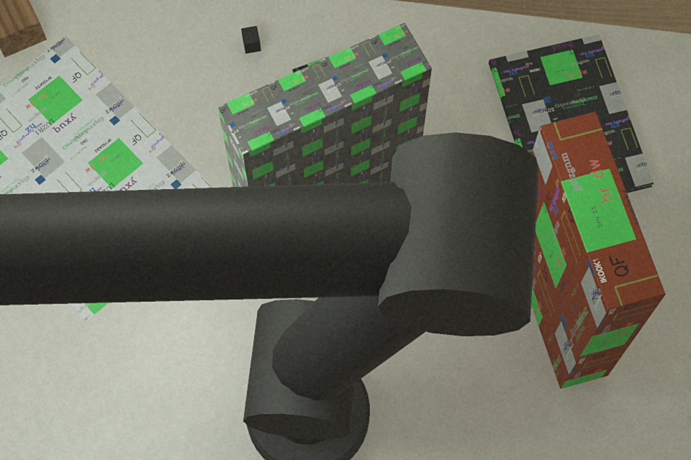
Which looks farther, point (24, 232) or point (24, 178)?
point (24, 178)

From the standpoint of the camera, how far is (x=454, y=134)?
0.917 meters

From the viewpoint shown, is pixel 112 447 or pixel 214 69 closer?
pixel 112 447

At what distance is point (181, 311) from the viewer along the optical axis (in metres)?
1.545

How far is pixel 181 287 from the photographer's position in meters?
0.932

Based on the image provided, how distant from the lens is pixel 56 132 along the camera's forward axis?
1622mm

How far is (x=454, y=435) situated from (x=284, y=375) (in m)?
0.311

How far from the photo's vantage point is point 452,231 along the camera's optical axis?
892 mm

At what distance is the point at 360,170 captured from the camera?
146.6 centimetres

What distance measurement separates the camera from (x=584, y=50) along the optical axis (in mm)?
1651

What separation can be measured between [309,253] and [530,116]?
760 mm

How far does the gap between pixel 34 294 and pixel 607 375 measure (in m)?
0.770

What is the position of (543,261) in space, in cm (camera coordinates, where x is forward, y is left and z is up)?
(143.7, -20.6, -3.3)

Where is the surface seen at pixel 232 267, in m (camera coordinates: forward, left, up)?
(0.921, 0.075, -0.025)

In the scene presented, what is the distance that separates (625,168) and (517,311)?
0.733m

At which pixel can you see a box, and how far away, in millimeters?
(586,254), 1262 millimeters

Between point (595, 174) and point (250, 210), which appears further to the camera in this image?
point (595, 174)

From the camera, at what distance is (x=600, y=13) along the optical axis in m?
2.501
